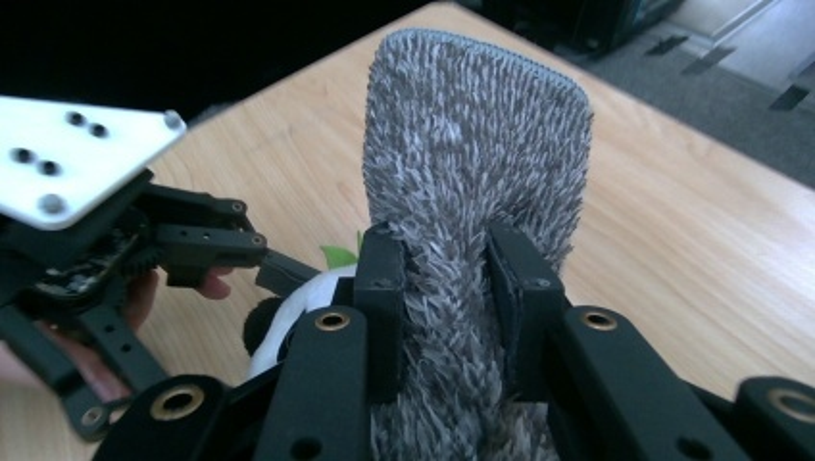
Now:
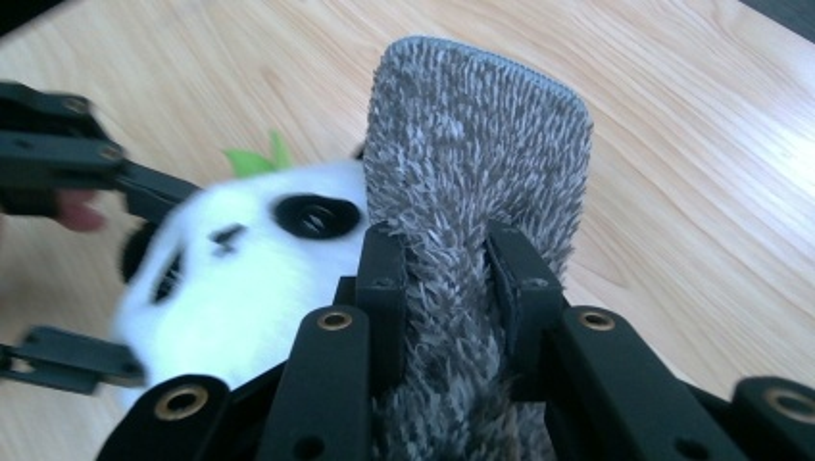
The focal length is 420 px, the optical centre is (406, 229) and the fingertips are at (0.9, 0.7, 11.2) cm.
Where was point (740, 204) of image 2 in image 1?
[731, 292]
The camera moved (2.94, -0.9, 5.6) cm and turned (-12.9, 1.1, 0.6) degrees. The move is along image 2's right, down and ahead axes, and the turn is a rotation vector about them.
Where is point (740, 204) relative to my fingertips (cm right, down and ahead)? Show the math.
In image 1: (731, 292)
Lens distortion: small
Corrected for the turn = (731, 292) rotated by (12.9, -1.1, -0.6) degrees = (716, 193)
Parallax in x = 716 − 740 = -24 px
Pixels from centre = 716 − 406 = 310 px
Depth = (focal length × move right − pixels from centre × move ahead) ÷ parallax = (420 × 2.94 − 310 × 5.6) ÷ (-24) = (1234.8 − 1736) ÷ (-24) = -501.2 ÷ (-24) = 20.9 cm
Right of the camera ≈ 16.9 cm
Down from the camera ≈ -1.3 cm
From the fingertips = (right, down, depth) − fingertips = (16.9, -1.3, 20.9) − (0.9, 0.7, 11.2) = (16.0, -2.0, 9.7) cm
Would the fingertips close on that exact spot? no
